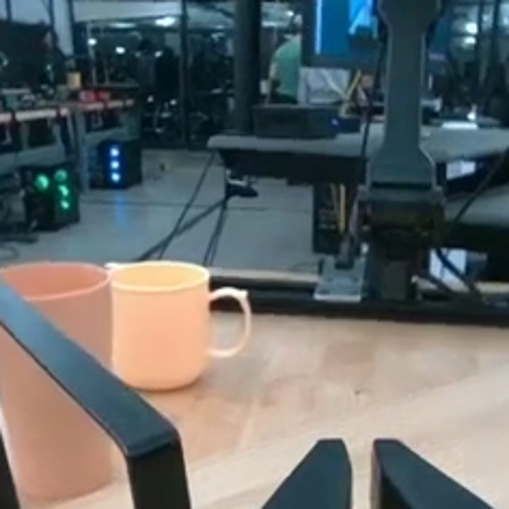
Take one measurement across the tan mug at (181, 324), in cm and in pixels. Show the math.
True size ≈ 10.5 cm
Edge pixels: (178, 262), (184, 385)
Size in the image = √((184 − 178)² + (385 − 262)²) = 123 px
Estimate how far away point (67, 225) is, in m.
4.561
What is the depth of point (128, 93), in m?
4.358
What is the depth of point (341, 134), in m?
1.193
